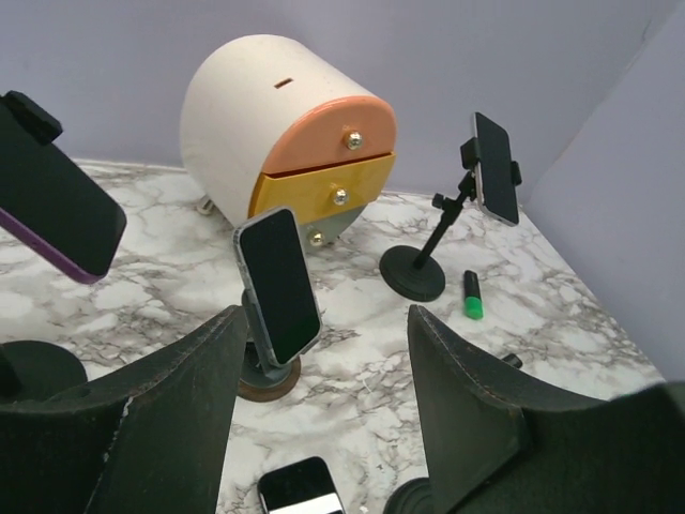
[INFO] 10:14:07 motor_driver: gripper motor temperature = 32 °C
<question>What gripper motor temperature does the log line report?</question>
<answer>The log line reports a gripper motor temperature of 32 °C.</answer>
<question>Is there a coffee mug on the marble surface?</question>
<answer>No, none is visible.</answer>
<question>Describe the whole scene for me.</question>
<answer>A dark two-fingered gripper reaches over a white marble-patterned surface with grey veins. Several phones are held up on stands, and another dark device lies on the surface near the gripper. Behind them are a white rounded container with colourful drawers and a plain pale wall.</answer>
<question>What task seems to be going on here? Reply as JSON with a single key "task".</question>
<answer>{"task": "handling or arranging phones on stands"}</answer>
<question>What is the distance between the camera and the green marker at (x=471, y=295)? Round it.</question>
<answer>68 cm.</answer>
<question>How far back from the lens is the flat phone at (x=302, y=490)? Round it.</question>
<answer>39 cm.</answer>
